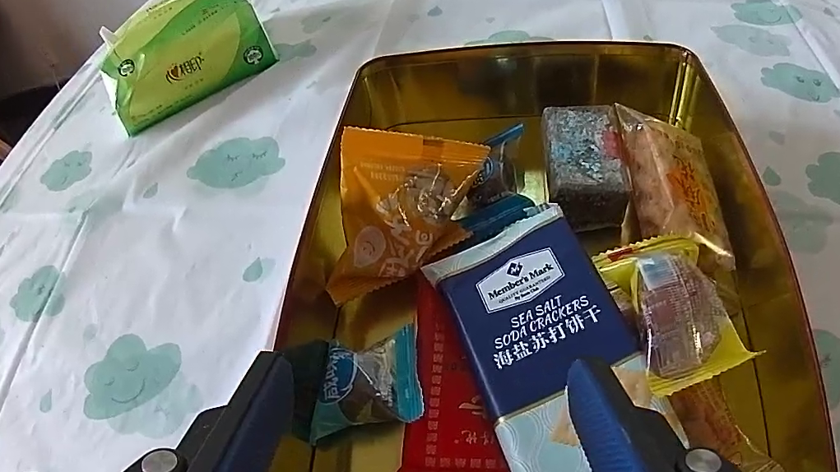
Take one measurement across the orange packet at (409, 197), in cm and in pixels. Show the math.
Physical span ≈ 5.8 cm
Edges: (402, 277), (416, 135)
Apparent span = √((416 − 402)² + (277 − 135)²) = 143 px
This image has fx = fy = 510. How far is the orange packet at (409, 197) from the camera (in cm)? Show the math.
Distance = focal length × physical span / apparent span = 510 × 5.8 / 143 = 20.7 cm
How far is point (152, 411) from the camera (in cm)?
20.3
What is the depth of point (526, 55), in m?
0.246
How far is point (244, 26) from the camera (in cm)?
33.5
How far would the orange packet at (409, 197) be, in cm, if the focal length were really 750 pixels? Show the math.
Distance = focal length × physical span / apparent span = 750 × 5.8 / 143 = 30.4 cm
